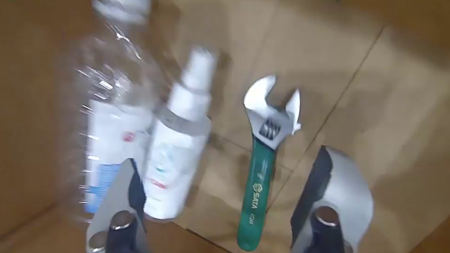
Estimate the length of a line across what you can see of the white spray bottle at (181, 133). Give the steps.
Physical size ≈ 3.5 cm
Opposite edges: (154, 127), (207, 140)
Size in the image = sqrt((207 - 154)^2 + (140 - 127)^2) = 55 px
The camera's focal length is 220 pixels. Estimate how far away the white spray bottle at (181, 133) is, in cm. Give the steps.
Distance = focal length * physical size / size in the image = 220 * 3.5 / 55 = 14.0 cm
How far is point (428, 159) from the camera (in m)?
0.140
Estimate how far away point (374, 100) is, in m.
0.137
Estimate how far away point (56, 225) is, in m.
0.183
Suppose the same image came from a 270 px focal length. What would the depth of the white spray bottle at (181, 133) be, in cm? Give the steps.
Distance = focal length * physical size / size in the image = 270 * 3.5 / 55 = 17.2 cm
